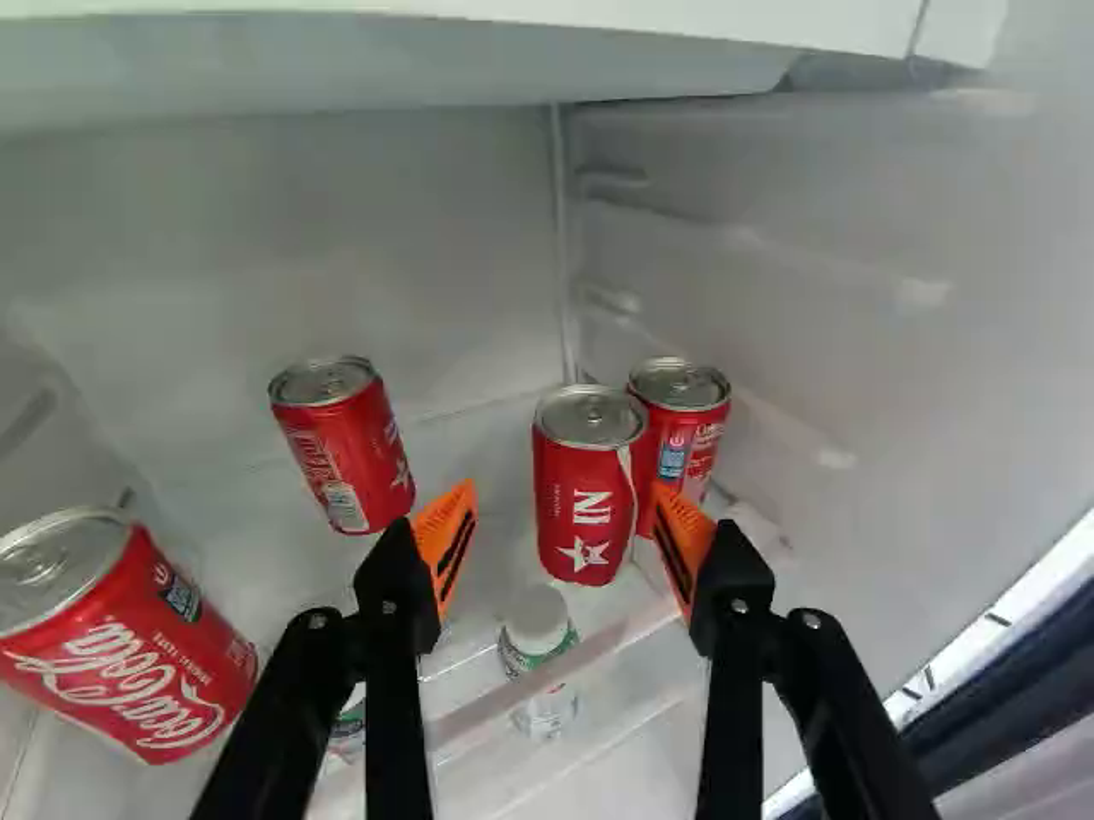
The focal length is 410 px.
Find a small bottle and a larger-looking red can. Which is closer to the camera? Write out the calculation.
Small bottle: at (537, 627), depth: about 25.0 cm
Larger-looking red can: at (590, 426), depth: about 19.0 cm
Comparison: 19.0 < 25.0
Closer to the camera: larger-looking red can
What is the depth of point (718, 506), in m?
0.282
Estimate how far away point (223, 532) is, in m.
0.348
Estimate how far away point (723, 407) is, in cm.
20.9
